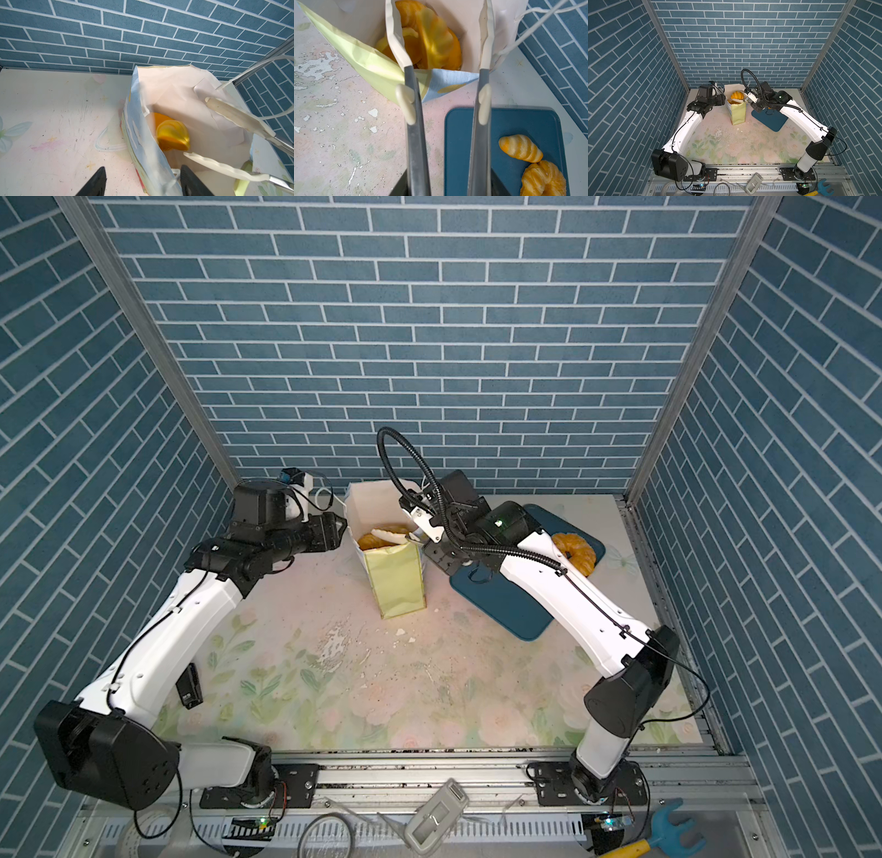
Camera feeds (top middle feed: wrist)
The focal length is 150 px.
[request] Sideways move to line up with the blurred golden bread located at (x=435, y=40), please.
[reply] 1.4cm left
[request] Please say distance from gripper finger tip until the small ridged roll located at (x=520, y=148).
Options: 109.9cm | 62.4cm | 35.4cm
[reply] 35.4cm
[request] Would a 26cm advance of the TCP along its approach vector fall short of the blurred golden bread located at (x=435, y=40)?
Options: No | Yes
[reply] No
